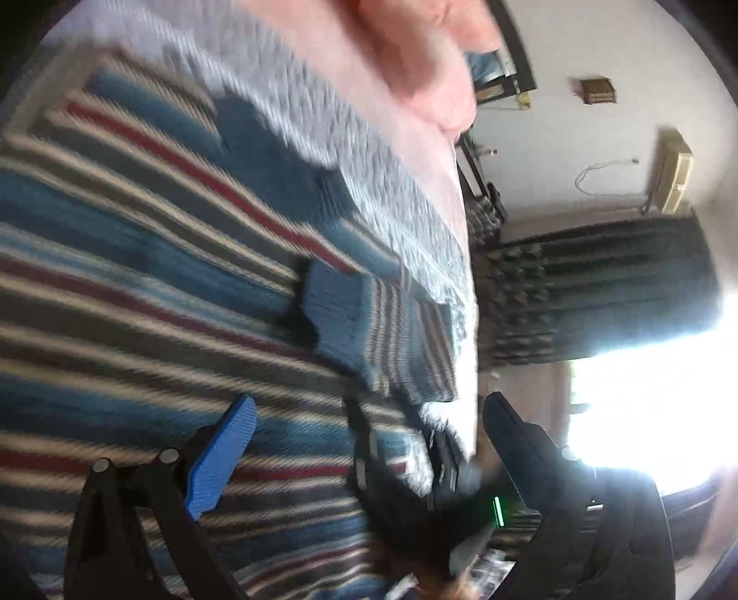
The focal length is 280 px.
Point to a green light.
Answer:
[498,510]

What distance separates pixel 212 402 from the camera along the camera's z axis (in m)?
0.154

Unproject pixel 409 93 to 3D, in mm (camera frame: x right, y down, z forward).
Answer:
(92, -498, 497)

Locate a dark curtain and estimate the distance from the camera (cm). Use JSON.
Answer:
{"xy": [599, 286], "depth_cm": 183.9}

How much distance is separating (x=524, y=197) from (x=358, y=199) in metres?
2.403

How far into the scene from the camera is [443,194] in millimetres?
698

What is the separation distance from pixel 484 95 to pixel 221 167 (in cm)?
174.4

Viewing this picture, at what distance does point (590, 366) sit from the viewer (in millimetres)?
1873

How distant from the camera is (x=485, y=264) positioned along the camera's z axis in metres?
2.522

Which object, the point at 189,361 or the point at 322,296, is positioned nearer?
the point at 189,361

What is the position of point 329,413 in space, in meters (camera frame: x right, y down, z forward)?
(-0.035, 0.089, 0.240)

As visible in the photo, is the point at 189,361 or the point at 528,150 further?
the point at 528,150

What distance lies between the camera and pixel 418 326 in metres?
0.385

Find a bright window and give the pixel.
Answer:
(645, 406)

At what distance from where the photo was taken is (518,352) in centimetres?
214.0

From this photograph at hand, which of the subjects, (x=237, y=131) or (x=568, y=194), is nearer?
(x=237, y=131)

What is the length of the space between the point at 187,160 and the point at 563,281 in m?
2.664

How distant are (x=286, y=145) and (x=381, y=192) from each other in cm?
18.8

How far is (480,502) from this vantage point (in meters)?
0.139

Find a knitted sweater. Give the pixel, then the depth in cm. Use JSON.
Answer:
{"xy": [138, 286], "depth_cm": 12.1}

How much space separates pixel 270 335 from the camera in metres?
0.201
